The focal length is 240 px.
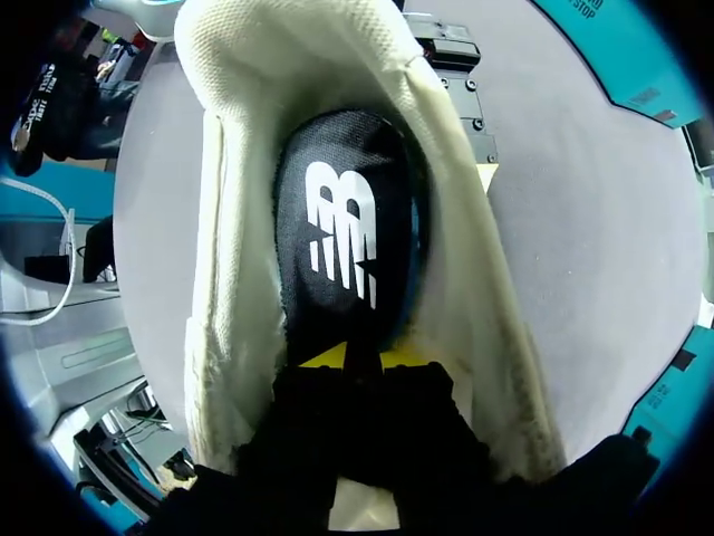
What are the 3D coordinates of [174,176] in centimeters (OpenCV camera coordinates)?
(-17.2, -7.3, 15.7)

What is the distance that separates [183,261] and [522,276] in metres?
0.248

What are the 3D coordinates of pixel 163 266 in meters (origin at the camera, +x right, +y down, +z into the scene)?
(-0.185, 0.009, 0.163)

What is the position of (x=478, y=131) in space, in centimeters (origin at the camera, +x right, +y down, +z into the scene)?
(4.9, -5.3, 8.1)

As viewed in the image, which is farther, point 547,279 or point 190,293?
point 190,293

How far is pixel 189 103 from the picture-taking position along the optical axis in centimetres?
15.5

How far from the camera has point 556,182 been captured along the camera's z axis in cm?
11.0

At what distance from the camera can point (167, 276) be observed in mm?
162

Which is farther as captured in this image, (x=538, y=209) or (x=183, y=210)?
(x=183, y=210)

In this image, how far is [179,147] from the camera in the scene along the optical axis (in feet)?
0.513

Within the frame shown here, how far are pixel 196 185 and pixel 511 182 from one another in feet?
0.744

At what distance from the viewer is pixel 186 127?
15.5 centimetres

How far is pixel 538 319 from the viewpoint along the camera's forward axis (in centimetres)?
11.6

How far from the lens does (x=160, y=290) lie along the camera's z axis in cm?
16.5

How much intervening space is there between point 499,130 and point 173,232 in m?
0.262

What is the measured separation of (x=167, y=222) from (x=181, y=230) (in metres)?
0.026

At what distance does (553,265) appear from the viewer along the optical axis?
0.370 feet

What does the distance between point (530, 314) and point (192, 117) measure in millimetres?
319

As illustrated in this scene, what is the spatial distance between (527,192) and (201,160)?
0.240m

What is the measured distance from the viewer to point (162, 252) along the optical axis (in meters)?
0.162

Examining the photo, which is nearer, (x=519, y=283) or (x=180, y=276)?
(x=519, y=283)
